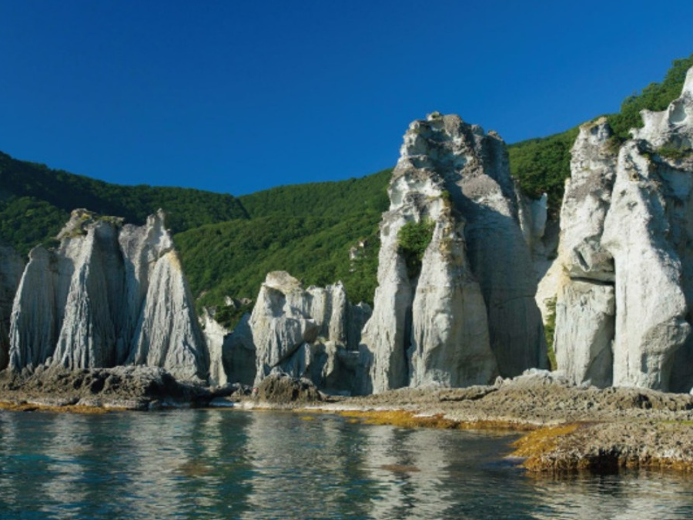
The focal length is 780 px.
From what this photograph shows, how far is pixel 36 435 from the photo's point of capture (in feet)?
66.7

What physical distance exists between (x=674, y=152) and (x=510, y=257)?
859 cm

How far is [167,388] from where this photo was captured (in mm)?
33666

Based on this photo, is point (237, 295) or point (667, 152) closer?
point (667, 152)

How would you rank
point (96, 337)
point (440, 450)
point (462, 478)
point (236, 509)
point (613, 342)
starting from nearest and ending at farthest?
point (236, 509) → point (462, 478) → point (440, 450) → point (613, 342) → point (96, 337)

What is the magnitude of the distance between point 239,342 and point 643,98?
32.6 m

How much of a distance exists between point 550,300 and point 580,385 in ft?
45.1

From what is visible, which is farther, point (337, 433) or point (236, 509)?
point (337, 433)

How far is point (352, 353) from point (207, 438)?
2359 cm

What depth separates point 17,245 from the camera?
79.1 metres

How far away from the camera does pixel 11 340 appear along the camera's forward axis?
36922mm

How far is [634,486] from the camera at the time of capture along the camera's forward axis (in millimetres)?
11874

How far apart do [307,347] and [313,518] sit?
30900 millimetres

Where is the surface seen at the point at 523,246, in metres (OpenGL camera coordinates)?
(8.10, 0.63, -35.62)

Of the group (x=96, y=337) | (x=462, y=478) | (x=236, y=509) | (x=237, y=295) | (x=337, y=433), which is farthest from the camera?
(x=237, y=295)

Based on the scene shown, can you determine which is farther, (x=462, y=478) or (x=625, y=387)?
(x=625, y=387)

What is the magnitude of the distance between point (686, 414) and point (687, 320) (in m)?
8.13

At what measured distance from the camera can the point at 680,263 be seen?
2533 cm

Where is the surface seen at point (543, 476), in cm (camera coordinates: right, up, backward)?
(329, -361, -1304)

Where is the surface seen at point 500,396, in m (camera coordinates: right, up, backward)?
(5.08, -4.49, -25.68)

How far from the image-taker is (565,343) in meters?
28.6

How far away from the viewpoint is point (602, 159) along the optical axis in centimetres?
3151

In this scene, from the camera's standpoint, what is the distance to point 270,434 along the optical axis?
21.4 meters
